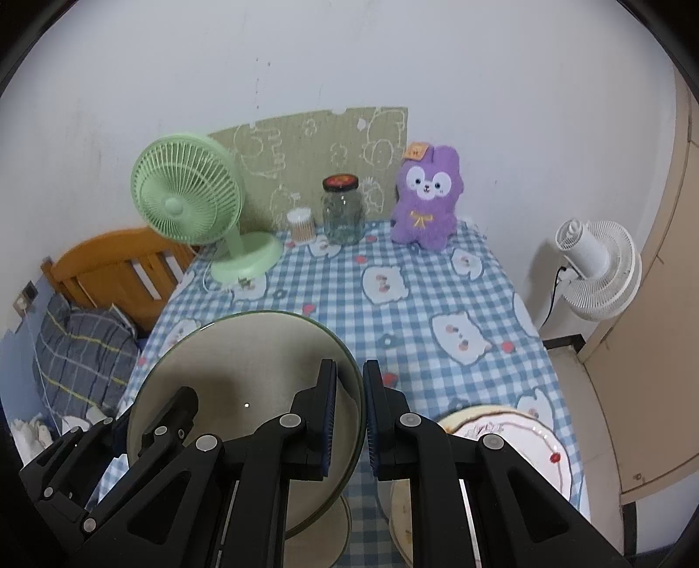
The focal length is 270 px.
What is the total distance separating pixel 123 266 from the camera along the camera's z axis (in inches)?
25.51

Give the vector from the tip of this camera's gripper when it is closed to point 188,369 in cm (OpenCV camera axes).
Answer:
(-9.7, 0.6, 0.9)

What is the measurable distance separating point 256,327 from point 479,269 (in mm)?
440

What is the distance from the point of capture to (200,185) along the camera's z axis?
1.064ft

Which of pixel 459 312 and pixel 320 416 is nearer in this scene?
pixel 320 416

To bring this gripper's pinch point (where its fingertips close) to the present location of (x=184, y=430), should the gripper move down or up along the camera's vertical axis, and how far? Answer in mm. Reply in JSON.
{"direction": "down", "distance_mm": 31}

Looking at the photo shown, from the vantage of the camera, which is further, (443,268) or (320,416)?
(443,268)

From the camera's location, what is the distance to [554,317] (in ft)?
3.013

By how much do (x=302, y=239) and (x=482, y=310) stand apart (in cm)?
39.1

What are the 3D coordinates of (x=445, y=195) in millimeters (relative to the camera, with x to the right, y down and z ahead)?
(187, -200, 465)

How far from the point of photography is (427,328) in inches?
15.52

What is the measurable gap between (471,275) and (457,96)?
1.235ft

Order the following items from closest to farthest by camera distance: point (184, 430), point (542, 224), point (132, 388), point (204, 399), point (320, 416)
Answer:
point (320, 416) < point (184, 430) < point (204, 399) < point (132, 388) < point (542, 224)

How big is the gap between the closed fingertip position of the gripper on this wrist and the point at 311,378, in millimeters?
22

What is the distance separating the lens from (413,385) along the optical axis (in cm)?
33.2

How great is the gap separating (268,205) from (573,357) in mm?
1529

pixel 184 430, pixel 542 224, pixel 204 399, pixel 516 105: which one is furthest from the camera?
pixel 542 224

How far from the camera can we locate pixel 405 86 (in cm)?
39.5

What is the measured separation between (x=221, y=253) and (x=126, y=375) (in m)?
0.595

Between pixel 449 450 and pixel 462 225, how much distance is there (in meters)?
0.621

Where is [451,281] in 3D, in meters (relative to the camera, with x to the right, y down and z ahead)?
(0.188, -0.034, 0.464)

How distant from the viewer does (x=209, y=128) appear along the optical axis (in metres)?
0.436

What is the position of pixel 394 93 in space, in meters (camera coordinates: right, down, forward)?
(0.091, -0.405, 0.408)

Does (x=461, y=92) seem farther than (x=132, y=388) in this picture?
Yes

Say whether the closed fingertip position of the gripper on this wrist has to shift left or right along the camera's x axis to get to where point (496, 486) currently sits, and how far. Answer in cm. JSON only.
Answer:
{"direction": "right", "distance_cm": 3.6}

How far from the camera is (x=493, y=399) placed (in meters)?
0.297

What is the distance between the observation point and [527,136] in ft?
1.433
